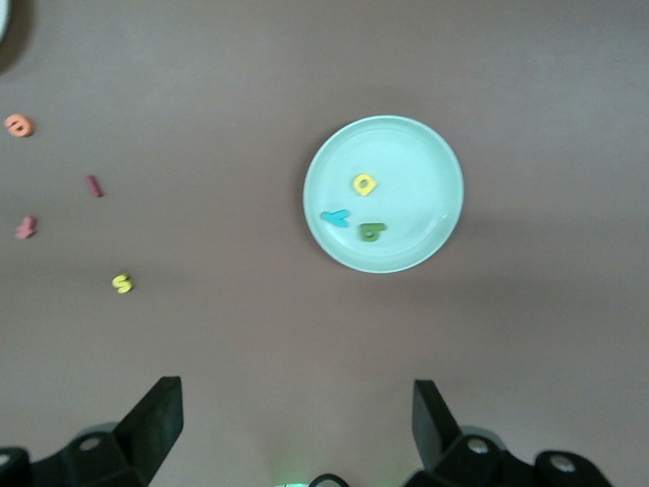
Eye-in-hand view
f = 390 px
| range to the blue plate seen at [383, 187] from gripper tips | 38 cm. |
